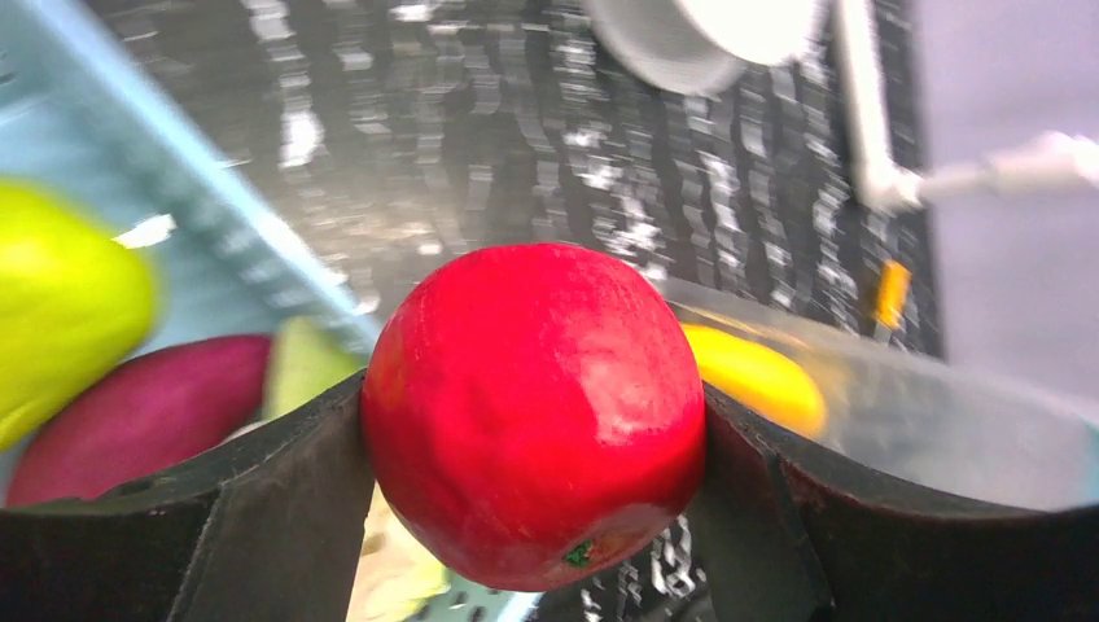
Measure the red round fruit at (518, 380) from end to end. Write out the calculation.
Actual size ~ 6.9 cm
Edges: (464, 257), (602, 568)
Size in pixels = sqrt((602 - 464)**2 + (568 - 257)**2) = 340 px
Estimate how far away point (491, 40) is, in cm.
33.5
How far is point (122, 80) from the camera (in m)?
0.174
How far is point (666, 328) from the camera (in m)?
0.115
